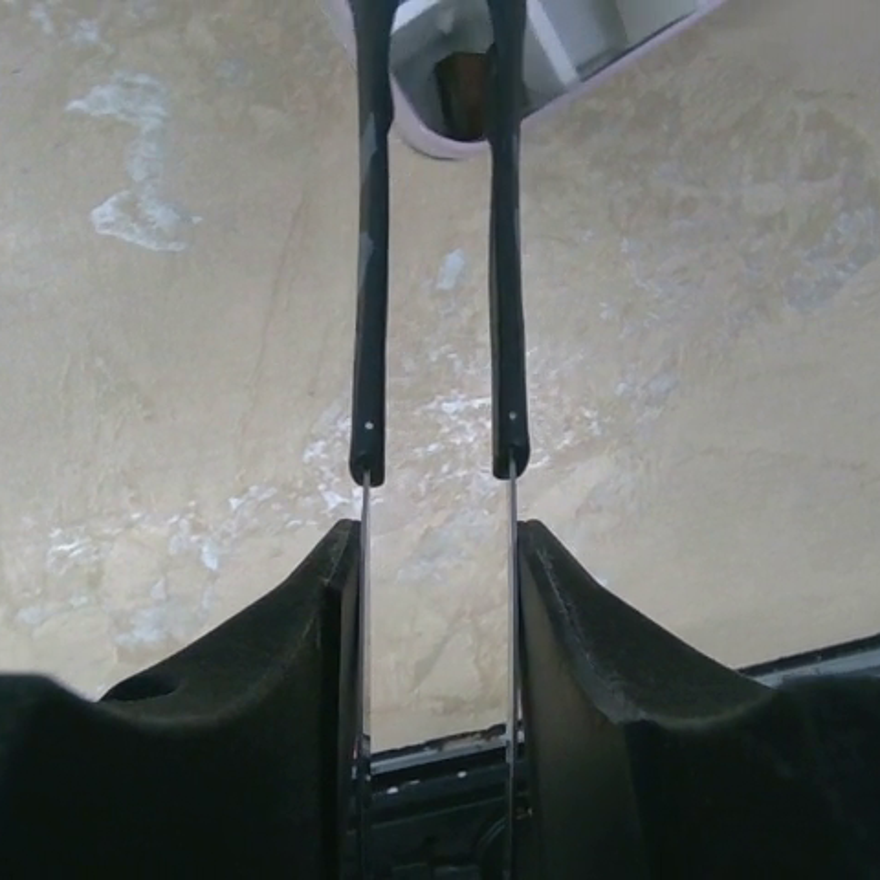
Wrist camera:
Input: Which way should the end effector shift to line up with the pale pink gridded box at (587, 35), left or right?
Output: right
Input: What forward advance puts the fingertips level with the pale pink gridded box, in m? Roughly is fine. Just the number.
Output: 0.16
